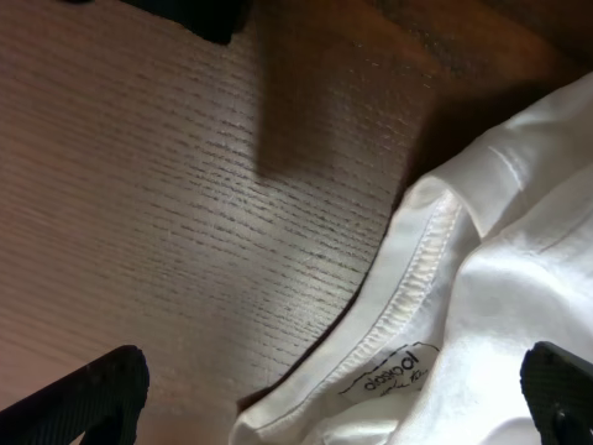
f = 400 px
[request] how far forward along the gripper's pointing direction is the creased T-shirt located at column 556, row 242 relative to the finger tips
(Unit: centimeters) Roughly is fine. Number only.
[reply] 3
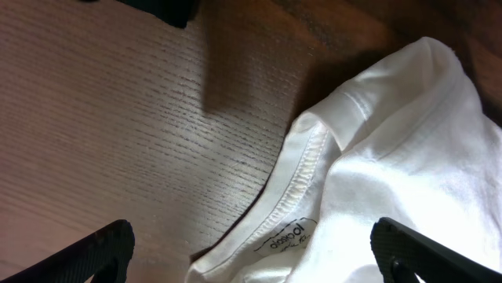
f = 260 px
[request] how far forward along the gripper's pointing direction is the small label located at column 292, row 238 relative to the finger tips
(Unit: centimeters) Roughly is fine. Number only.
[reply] 5
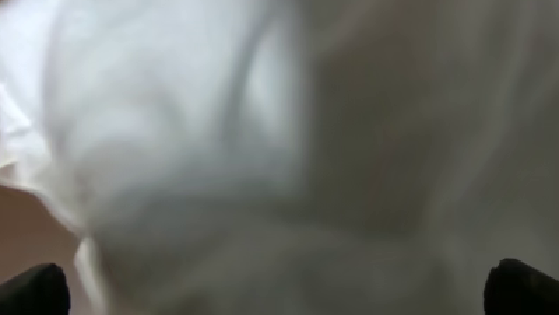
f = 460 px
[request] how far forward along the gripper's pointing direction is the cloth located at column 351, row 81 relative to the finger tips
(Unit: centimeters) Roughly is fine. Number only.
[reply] 10
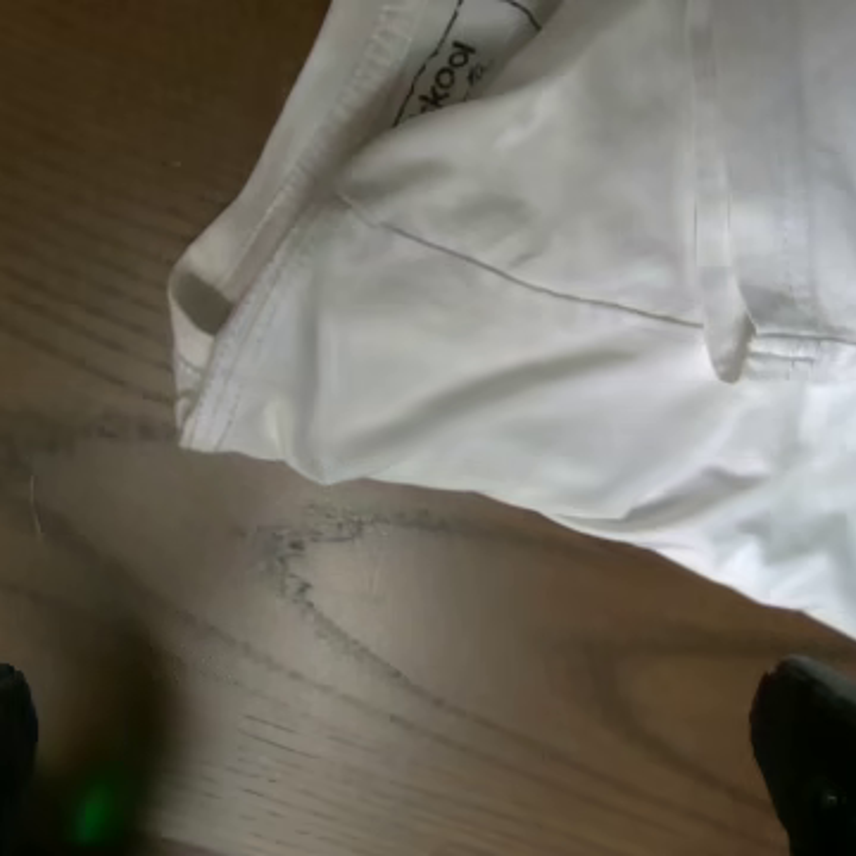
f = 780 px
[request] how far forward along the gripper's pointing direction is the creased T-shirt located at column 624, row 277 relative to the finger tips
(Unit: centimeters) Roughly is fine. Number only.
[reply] 12
